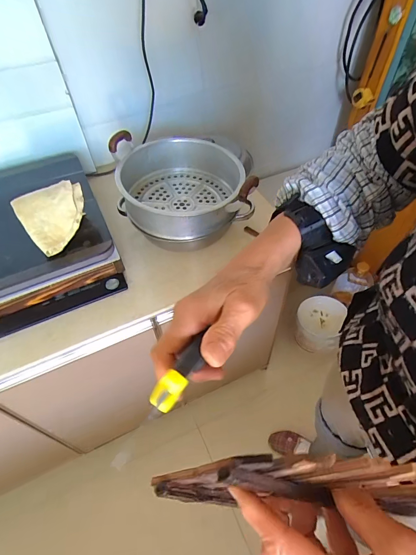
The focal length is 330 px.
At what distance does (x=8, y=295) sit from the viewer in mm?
665

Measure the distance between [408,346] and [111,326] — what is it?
55.8 centimetres

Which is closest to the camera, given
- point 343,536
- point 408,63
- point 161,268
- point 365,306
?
point 343,536

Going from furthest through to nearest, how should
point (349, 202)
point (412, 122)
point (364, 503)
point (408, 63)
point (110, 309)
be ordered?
point (408, 63) > point (110, 309) > point (349, 202) > point (412, 122) > point (364, 503)

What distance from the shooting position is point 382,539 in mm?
197

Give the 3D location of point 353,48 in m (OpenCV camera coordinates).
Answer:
(0.486, -0.767, 1.090)

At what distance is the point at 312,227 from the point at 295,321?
1.167 meters

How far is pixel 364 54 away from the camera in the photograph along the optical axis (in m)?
1.115

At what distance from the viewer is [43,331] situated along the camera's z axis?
69.3 cm

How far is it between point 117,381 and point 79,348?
281mm

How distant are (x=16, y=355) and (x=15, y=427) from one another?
0.318m

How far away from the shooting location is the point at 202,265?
841 millimetres

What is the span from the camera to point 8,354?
660 mm

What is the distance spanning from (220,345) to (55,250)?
1.717ft

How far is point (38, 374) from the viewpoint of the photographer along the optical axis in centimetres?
69.7

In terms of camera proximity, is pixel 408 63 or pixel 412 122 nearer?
pixel 412 122

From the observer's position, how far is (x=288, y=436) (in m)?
1.251

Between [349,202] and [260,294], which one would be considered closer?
[260,294]

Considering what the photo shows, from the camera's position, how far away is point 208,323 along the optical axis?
10.83 inches

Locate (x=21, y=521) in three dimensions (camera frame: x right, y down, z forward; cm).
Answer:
(-76.3, 99.7, 133.3)

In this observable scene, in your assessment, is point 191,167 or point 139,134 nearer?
point 191,167

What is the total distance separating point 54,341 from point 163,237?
31.4 centimetres

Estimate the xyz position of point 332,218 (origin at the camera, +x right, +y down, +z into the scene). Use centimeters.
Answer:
(12.6, -6.0, 33.0)
